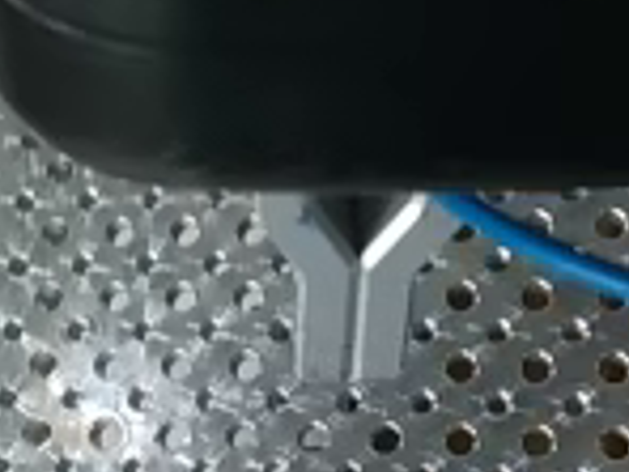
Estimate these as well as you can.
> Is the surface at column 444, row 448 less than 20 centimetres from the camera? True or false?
false
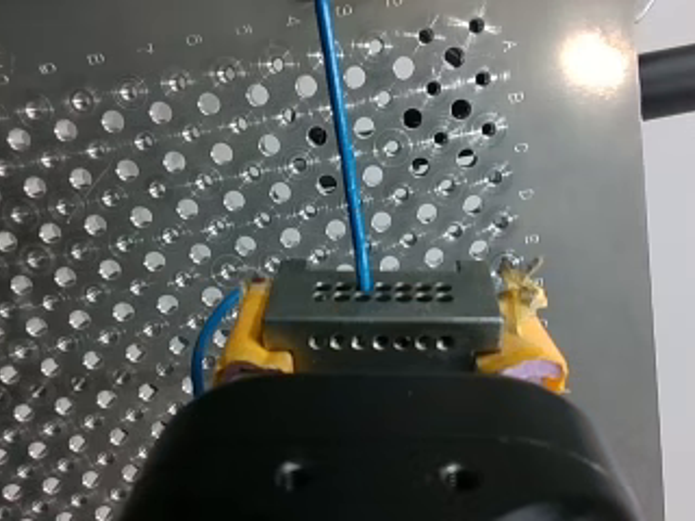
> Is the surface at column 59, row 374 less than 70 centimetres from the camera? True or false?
true
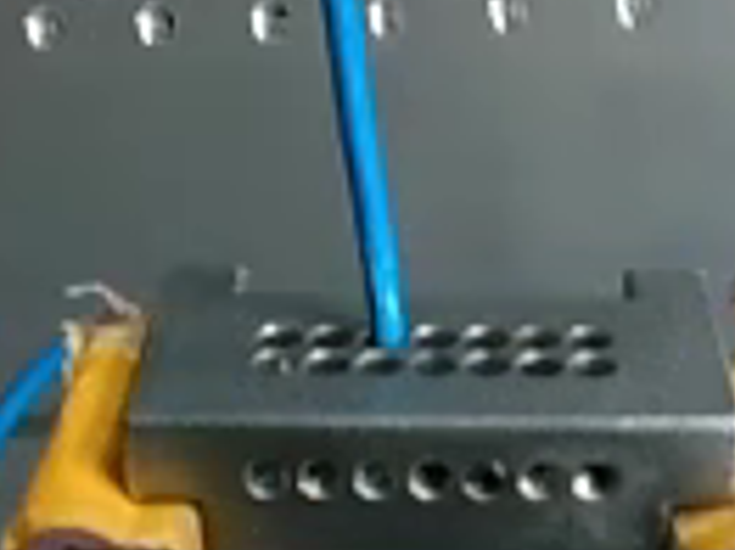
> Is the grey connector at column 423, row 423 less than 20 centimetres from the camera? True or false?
true
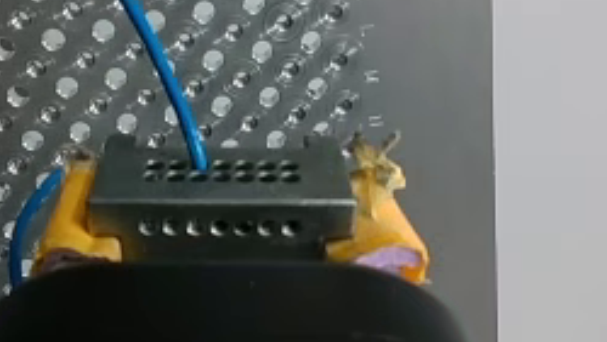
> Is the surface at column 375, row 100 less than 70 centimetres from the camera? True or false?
true
